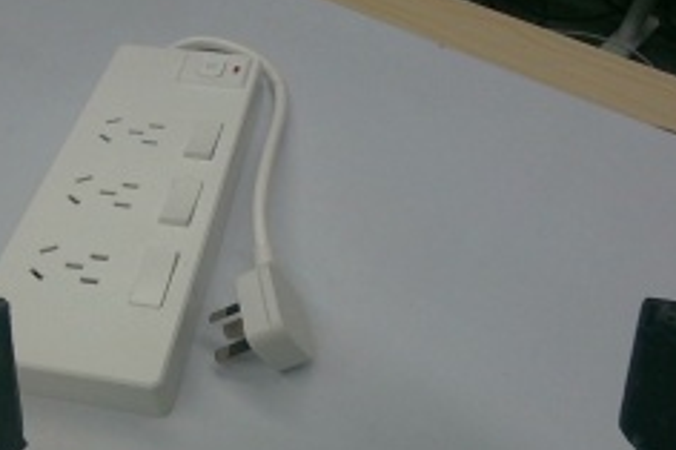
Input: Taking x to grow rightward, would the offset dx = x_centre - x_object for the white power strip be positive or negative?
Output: positive
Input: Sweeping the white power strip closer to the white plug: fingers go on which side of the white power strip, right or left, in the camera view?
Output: left
